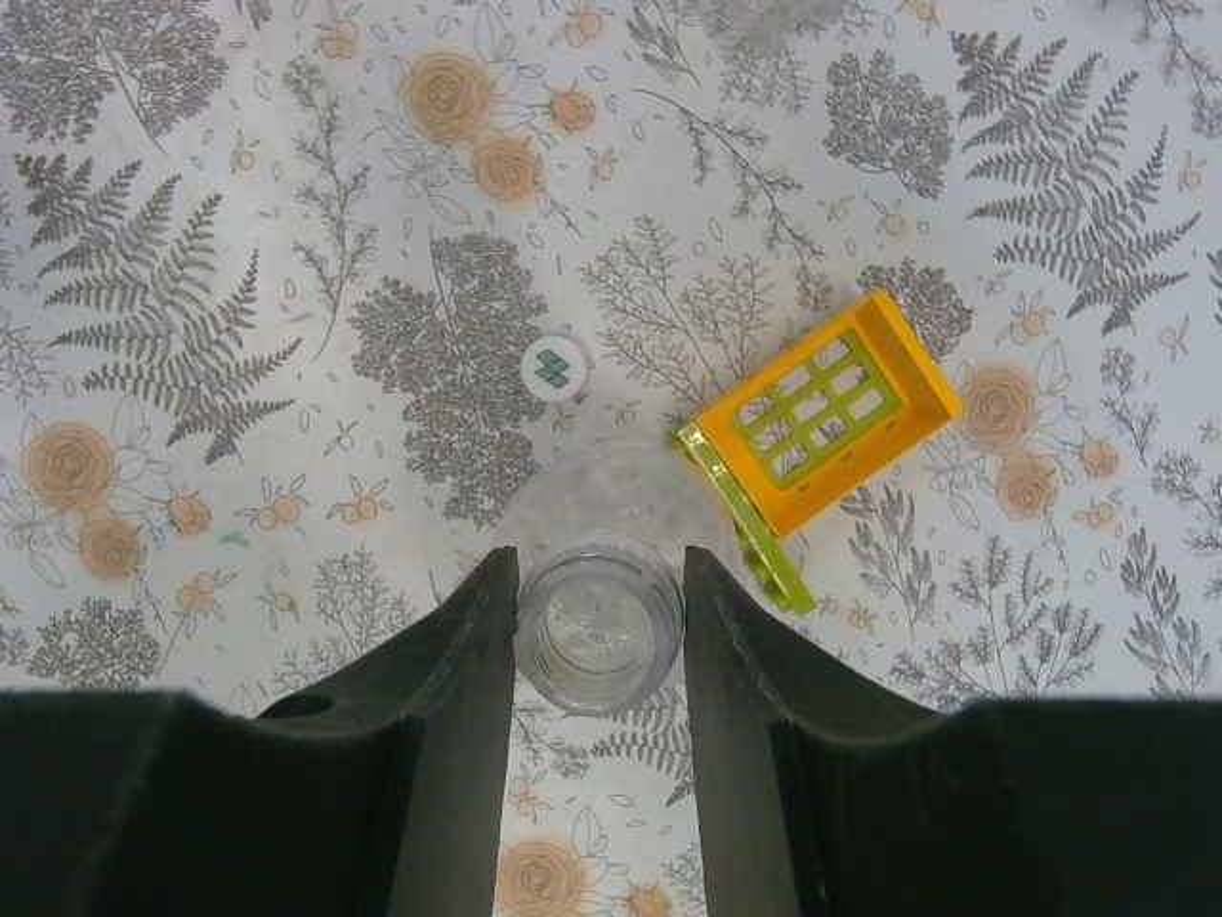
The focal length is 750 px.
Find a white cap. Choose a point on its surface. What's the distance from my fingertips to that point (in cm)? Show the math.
Where the fingertips would meet: pixel (604, 563), depth ≈ 14.9 cm
White cap: pixel (554, 362), depth ≈ 32.9 cm
Forward = object depth − fingertip depth = 32.9 − 14.9 = 18.0 cm
Right of the fingertips ≈ -2.4 cm
Down from the fingertips ≈ -6.5 cm
Distance = √(forward² + right² + down²) = √(18.0² + (-2.4)² + (-6.5)²) = 19.3 cm
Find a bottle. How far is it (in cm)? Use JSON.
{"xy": [608, 654], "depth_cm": 13.2}
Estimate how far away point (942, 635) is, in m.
0.359
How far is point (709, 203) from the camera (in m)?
0.339
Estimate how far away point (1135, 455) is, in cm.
35.6
